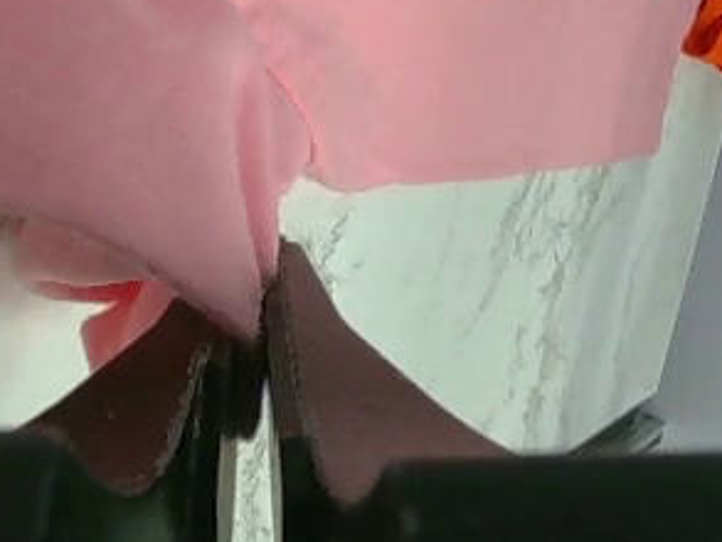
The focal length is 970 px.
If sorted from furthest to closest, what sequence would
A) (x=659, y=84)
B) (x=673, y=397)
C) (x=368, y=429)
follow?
(x=673, y=397) > (x=659, y=84) > (x=368, y=429)

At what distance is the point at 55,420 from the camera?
82 mm

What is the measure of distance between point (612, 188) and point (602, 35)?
4.32 inches

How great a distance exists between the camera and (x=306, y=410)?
86 mm

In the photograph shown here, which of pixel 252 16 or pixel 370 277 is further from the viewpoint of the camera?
pixel 370 277

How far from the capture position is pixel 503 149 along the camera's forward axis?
38.4cm

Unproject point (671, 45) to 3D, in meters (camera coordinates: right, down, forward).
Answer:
(0.177, -0.130, 0.561)

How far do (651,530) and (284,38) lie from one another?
210mm

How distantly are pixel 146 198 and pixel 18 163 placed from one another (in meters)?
0.02

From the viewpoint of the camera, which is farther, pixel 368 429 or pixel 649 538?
pixel 368 429

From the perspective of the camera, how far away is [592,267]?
54.7cm

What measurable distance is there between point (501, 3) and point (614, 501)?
32.7cm

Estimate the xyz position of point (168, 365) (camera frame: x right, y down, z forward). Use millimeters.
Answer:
(-19, 9, 95)

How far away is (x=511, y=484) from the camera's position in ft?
0.11

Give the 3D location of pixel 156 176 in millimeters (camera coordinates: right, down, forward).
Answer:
(-28, -13, 132)

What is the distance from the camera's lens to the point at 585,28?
1.408 feet

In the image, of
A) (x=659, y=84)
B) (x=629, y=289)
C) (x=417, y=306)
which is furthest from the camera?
(x=629, y=289)

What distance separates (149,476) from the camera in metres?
0.06

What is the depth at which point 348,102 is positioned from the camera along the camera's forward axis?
0.880 ft

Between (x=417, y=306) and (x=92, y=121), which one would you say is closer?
(x=92, y=121)

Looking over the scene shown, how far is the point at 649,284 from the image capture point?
69.2cm

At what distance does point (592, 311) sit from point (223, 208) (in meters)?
0.47

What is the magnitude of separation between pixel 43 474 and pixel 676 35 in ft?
1.90
